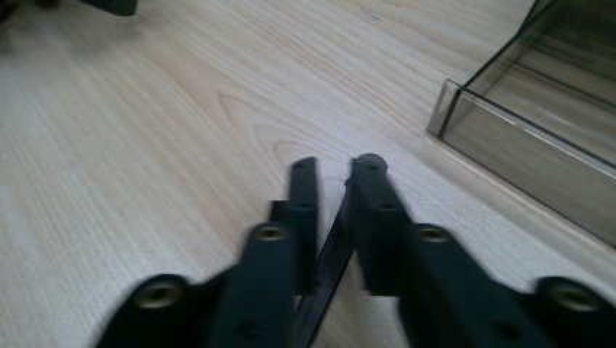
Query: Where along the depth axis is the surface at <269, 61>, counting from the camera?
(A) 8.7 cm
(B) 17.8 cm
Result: (B)
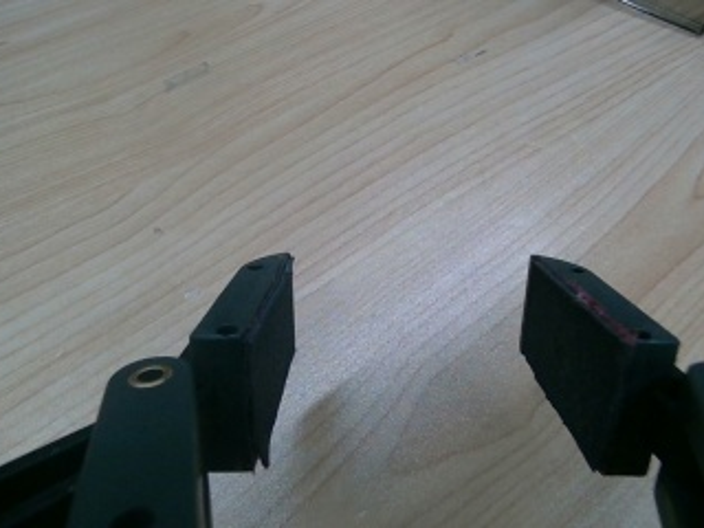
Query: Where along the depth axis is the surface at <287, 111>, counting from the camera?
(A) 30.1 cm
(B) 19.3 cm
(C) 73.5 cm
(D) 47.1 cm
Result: (B)
